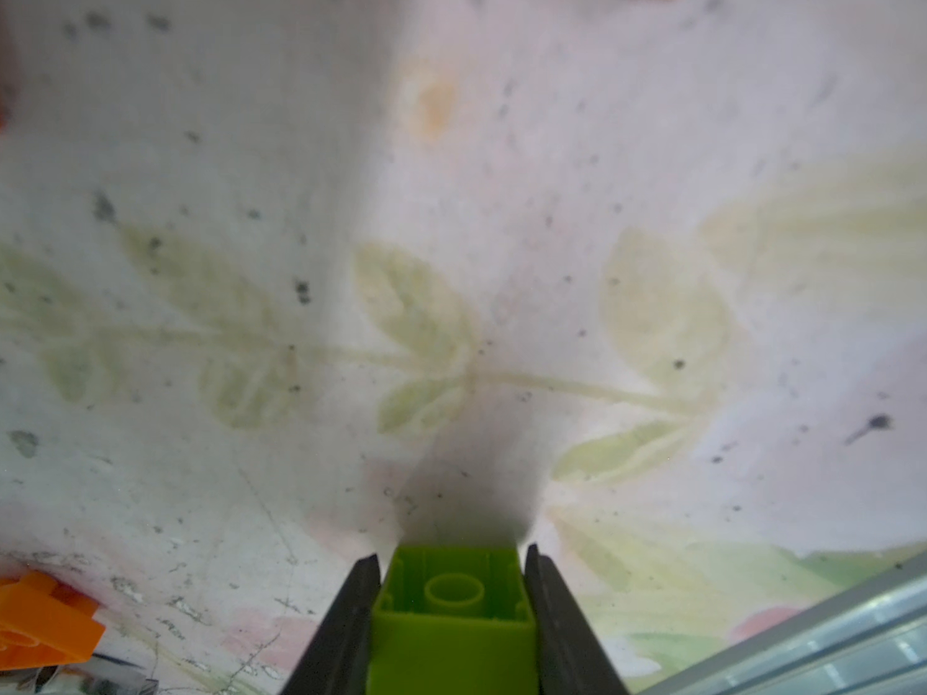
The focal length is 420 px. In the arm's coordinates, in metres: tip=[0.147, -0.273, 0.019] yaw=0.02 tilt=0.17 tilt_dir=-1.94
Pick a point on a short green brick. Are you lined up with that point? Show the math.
Short green brick: at (454, 628)
Where the gripper would land: (450, 583)
Gap right in the picture: about 0.002 m
Gap up in the picture: about 0.012 m (as if seen from straight overhead; perspective puts the point's pixel below the landing spot)
Picture right, in the arm's axes = (cos(yaw), sin(yaw)) = (cos(0.02), sin(0.02)) = (1.000, 0.020)
Picture up, in the arm's axes = (-sin(yaw), cos(yaw)) = (-0.020, 1.000)
Move = gap right * picture right + gap up * picture up = 0.002 * (1.000, 0.020) + 0.012 * (-0.020, 1.000) = (0.002, 0.012) m
Goal = tip + move = (0.147, -0.273) + (0.002, 0.012) = (0.149, -0.261) m
Length of the move = sqrt(0.002^2 + 0.012^2) = 0.012 m
Lined up (within 0.02 m)? 0.012 < 0.02, so yes
